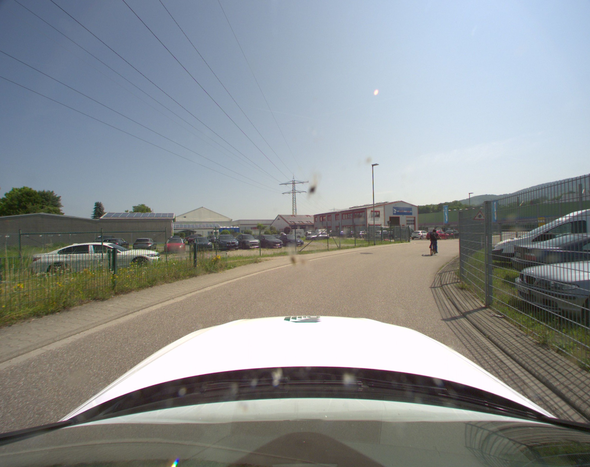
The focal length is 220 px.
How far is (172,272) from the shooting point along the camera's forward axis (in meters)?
6.85

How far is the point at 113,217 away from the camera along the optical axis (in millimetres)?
36650

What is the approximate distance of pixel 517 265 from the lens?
136 inches

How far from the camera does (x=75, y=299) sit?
14.6ft

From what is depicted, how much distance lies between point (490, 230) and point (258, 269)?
711 cm

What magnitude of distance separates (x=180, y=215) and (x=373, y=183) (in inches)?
2800

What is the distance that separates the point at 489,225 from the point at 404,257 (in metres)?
8.88

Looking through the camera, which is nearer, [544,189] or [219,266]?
[544,189]

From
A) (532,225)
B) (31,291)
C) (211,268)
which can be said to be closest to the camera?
(532,225)

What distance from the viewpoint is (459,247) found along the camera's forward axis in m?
6.61

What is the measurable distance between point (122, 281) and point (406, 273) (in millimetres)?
8585

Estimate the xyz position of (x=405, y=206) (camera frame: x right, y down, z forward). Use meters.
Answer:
(28.37, -6.61, 58.69)

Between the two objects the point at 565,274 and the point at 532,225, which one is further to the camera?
the point at 532,225

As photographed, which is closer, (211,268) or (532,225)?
(532,225)

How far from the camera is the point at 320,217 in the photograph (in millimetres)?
68613

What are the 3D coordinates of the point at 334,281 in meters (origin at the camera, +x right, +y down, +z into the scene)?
(1.09, 1.49, 6.82)

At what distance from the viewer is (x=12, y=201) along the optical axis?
5782 centimetres

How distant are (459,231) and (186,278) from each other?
8462mm

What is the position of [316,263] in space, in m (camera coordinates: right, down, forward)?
(0.81, 1.46, 10.46)

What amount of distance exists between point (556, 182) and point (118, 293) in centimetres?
805

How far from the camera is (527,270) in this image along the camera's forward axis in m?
3.24

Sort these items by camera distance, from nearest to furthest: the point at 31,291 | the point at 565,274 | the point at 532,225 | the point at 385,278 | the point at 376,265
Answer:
the point at 565,274 < the point at 532,225 < the point at 31,291 < the point at 385,278 < the point at 376,265

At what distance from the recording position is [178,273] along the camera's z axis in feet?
22.9
